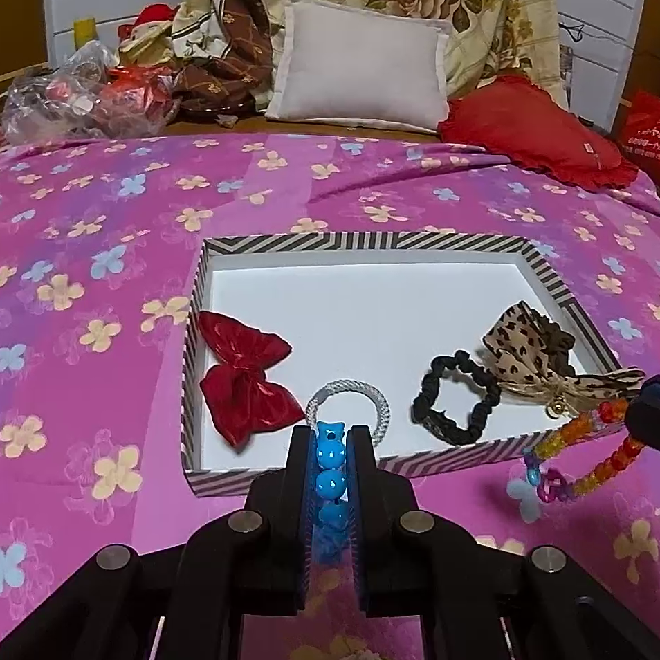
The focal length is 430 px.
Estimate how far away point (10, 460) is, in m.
0.228
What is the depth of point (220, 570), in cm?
6.5
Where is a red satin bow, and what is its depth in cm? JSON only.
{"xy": [246, 403], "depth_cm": 25.8}
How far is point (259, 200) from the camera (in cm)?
46.0
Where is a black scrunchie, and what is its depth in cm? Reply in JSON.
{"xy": [423, 413], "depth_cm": 27.6}
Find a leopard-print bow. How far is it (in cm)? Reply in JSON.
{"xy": [526, 344], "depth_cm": 29.5}
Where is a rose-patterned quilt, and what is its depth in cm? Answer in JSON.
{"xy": [27, 447], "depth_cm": 23.8}
